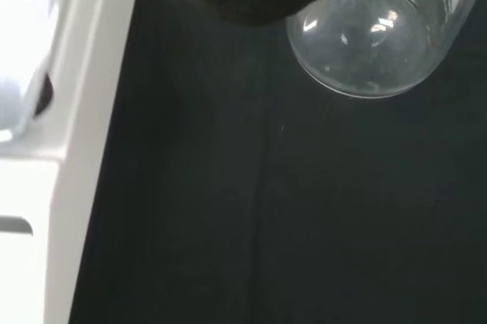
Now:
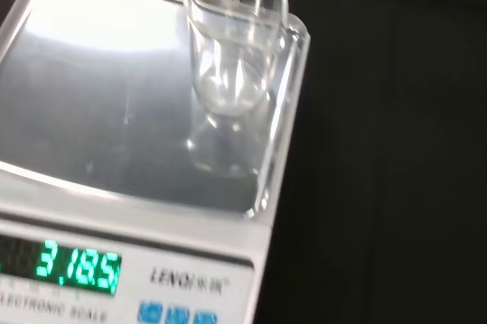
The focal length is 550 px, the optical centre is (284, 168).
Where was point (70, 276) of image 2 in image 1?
out of view
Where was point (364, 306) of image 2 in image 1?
[246, 265]
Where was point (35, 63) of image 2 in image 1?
out of view
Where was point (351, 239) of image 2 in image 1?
[224, 175]
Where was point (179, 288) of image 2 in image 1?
out of view
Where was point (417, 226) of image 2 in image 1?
[318, 147]
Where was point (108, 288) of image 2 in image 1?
out of view
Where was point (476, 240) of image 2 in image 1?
[401, 157]
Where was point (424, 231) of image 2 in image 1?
[327, 153]
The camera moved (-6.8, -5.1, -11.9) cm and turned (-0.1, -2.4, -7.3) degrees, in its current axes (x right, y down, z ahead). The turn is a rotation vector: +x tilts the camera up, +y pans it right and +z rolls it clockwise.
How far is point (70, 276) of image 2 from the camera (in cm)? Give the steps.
Match in image 1: out of view, so can't triangulate
Estimated depth ≈ 32.1 cm
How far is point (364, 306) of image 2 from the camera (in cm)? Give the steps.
Match in image 1: (246, 265)
Lens distortion: small
With the camera's turn undone = (246, 265) rotated by (0.1, 2.4, 7.3) degrees = (257, 260)
Shift in x = 257 - 364 = -107 px
Pixels from centre = 257 - 284 = -27 px
Depth = (focal length * move right - pixels from centre * move ahead) / shift = (550 * (-6.8) - (-27) * (-11.9)) / (-107) = (-3740 - 321.3) / (-107) = -4061.3 / (-107) = 38.0 cm
